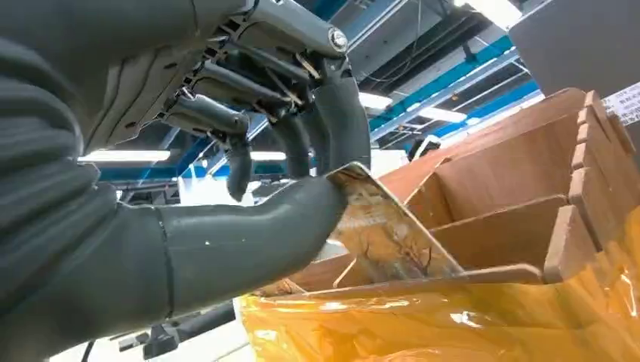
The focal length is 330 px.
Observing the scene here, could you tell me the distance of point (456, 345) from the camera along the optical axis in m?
0.096

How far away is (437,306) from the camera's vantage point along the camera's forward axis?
9.7 cm

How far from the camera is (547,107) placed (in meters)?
0.198

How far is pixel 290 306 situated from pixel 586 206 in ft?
0.396

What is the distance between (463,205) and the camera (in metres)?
0.231

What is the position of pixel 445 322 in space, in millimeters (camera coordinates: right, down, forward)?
(35, 40, 96)

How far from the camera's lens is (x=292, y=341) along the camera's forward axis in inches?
6.15

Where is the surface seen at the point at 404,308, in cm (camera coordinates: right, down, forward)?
(2.5, 4.0, 10.5)

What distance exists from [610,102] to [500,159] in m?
0.139

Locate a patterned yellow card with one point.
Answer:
(382,225)

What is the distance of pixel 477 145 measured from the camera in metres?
0.224

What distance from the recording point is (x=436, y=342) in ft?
0.328

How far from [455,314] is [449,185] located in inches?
6.07

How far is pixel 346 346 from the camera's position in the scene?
131mm
